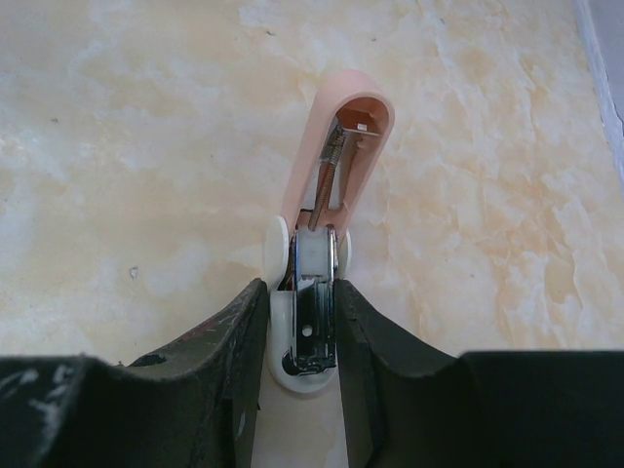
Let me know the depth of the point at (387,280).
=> 17.5 cm
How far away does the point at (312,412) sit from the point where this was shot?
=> 14.9 cm
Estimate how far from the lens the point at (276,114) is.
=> 17.4 cm
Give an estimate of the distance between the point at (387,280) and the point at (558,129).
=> 17.4 cm
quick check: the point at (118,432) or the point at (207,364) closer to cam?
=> the point at (118,432)
